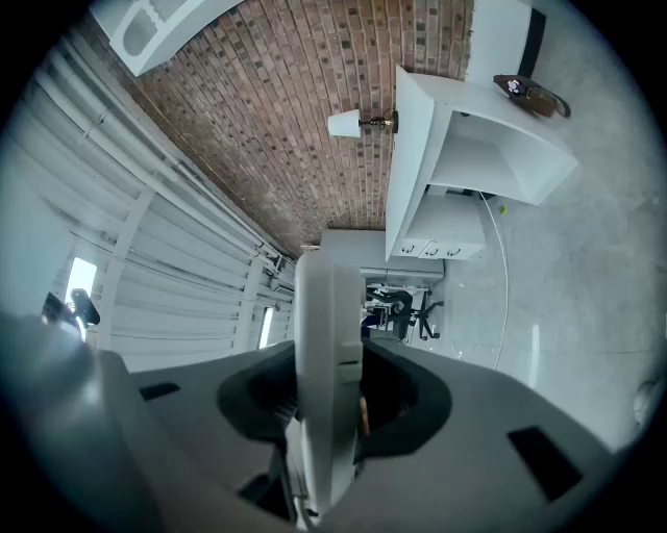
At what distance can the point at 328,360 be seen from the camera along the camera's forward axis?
0.214ft

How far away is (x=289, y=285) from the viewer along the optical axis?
3.402 m

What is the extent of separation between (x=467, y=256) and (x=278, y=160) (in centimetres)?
174.5

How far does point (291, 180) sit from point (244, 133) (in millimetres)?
565

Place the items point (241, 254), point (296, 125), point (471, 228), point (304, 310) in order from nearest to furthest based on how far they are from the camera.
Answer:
1. point (304, 310)
2. point (296, 125)
3. point (471, 228)
4. point (241, 254)

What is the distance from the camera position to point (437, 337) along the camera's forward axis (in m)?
1.501

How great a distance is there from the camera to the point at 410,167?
0.576m

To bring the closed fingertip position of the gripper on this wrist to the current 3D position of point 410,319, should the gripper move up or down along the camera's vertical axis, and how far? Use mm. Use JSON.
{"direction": "down", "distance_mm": 556}

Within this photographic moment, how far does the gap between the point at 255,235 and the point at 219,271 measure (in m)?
0.738

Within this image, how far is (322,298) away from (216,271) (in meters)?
2.460

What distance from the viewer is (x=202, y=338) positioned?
1.680m

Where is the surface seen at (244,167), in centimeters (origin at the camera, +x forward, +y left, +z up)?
(116.9, 80.9, 89.0)

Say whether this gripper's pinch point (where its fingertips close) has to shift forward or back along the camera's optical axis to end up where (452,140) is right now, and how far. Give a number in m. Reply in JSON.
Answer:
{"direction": "forward", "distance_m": 0.462}

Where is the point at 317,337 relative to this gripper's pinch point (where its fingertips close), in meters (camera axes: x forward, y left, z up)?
(-0.041, 0.000, 0.021)

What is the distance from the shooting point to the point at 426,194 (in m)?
1.092

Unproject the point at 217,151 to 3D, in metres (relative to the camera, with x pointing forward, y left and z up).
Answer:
(0.977, 0.995, 0.974)

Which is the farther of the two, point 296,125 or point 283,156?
point 283,156

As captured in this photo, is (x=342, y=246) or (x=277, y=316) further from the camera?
(x=277, y=316)

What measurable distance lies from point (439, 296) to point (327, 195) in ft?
5.544

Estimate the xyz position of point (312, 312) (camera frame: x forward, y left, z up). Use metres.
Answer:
(0.067, 0.010, -0.021)

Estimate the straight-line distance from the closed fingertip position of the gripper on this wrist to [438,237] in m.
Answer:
1.151

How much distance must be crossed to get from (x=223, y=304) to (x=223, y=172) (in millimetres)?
1826

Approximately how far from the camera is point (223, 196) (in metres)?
1.540

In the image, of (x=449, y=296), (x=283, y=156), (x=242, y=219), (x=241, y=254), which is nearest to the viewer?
(x=283, y=156)

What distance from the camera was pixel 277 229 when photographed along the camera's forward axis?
89.12 inches

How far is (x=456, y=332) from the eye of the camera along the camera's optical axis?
3.853ft

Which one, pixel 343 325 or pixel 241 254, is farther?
pixel 241 254
